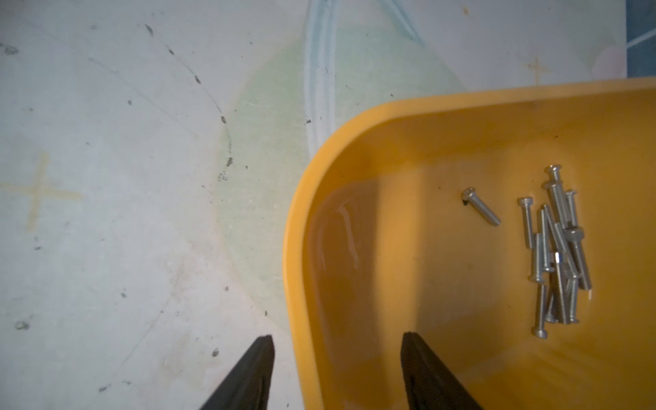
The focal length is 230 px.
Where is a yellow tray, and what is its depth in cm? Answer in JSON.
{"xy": [397, 262], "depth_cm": 14.6}
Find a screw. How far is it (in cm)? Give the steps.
Pixel: (470, 197)
Edge pixels: (464, 190), (493, 225)
Size in pixels = sqrt((493 - 464)**2 + (225 - 190)**2) = 45 px
Physical size ~ 3.2 cm
Depth = focal length * physical size / size in pixels = 230 * 3.2 / 45 = 16.4 cm
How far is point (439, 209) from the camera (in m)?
0.155
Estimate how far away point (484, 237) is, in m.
0.163
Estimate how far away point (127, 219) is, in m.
0.115
